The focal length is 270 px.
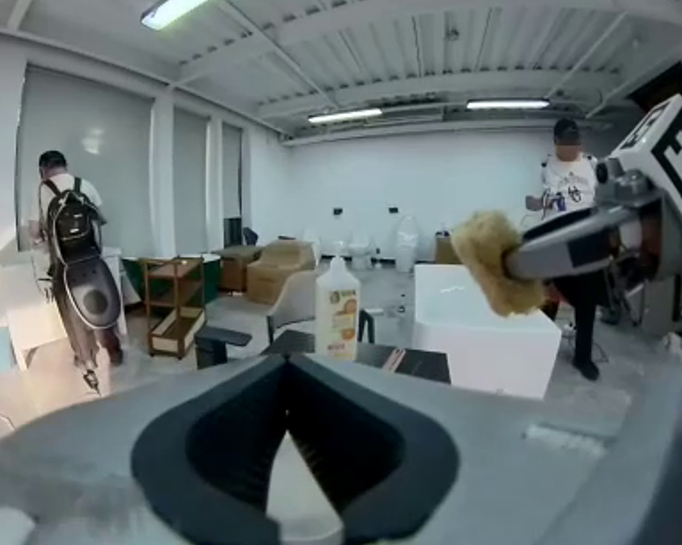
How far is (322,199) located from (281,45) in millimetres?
3236

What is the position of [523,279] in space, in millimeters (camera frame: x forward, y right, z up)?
(211, 149, -10)

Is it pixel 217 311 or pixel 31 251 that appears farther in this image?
pixel 217 311

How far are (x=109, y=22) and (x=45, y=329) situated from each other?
101.95 inches

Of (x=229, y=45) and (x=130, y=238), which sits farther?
(x=130, y=238)

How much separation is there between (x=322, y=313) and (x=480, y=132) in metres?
4.716

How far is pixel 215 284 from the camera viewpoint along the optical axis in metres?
3.020

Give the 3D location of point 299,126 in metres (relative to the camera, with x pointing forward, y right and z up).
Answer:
(4.343, -0.677, 2.626)

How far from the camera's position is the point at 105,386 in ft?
4.219

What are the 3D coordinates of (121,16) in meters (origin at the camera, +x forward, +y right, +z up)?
(1.055, -1.677, 2.029)

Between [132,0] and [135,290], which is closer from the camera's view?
[132,0]

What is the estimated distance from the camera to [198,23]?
145.2 cm

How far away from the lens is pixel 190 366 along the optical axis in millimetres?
1715

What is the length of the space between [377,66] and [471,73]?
1193mm

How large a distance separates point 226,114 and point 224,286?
257.1 cm

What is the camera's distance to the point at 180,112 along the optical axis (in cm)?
259.5

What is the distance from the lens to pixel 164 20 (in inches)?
40.32

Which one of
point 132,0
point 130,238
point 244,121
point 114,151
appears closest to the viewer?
point 132,0

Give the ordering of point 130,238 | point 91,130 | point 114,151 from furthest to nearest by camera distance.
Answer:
point 130,238 → point 114,151 → point 91,130

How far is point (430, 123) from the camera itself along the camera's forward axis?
3.834 meters

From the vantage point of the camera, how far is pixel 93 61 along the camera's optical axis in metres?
1.321

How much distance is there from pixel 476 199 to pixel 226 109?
4.302 meters

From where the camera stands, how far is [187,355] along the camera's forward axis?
5.958 ft
